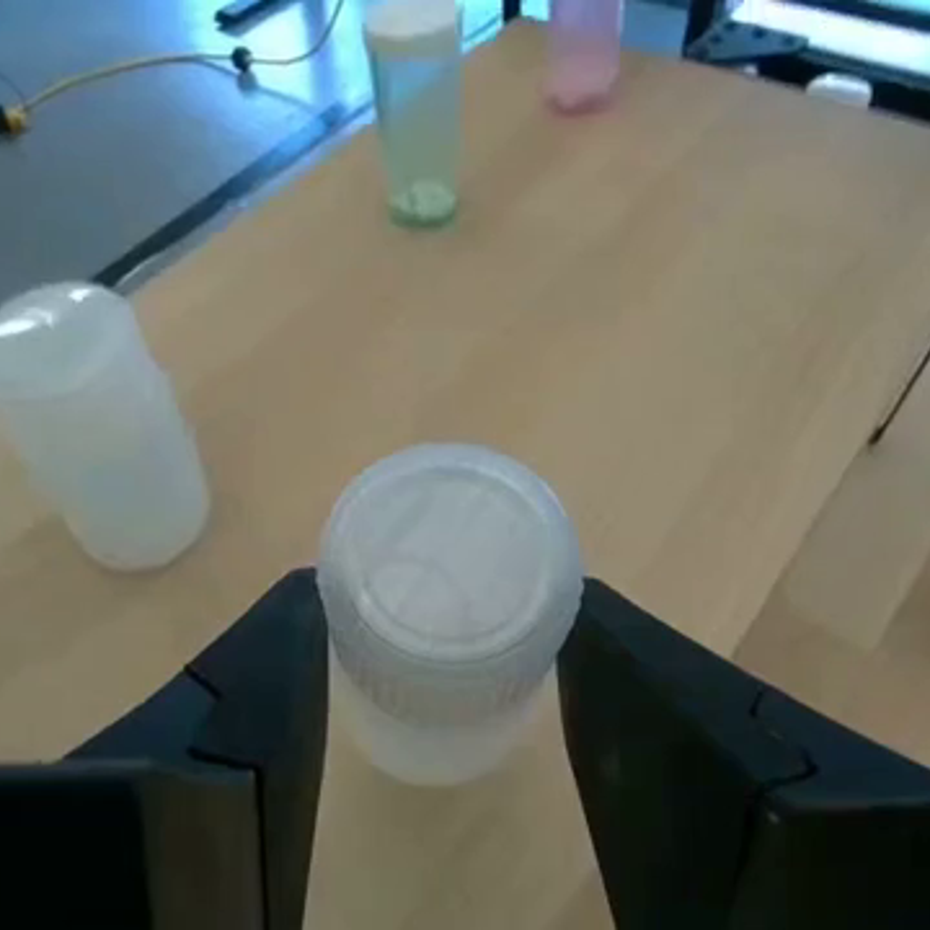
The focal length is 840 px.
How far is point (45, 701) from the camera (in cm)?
17.9
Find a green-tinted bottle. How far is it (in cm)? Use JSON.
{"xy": [414, 117], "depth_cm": 24.2}
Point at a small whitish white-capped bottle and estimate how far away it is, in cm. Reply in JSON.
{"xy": [448, 608], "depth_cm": 9.5}
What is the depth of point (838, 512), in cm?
35.7
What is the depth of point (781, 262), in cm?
24.1
